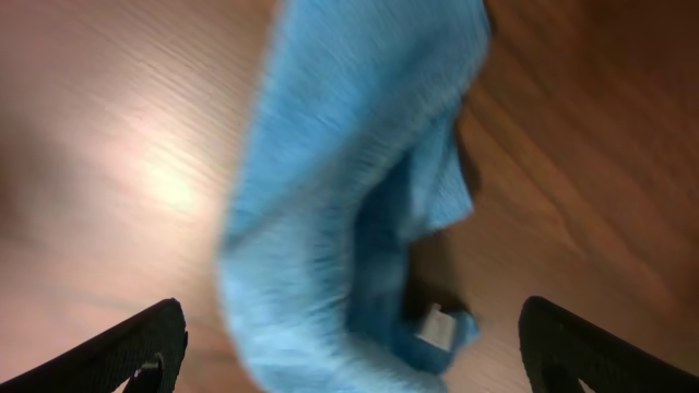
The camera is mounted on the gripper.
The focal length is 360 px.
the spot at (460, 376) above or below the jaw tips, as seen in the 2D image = below
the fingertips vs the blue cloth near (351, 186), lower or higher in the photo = lower
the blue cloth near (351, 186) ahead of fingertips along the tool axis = 80 mm
